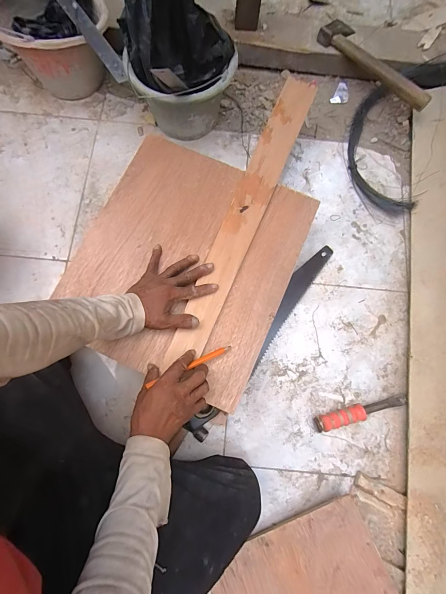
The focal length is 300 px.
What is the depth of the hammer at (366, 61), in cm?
78.2
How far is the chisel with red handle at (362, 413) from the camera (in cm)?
62.5
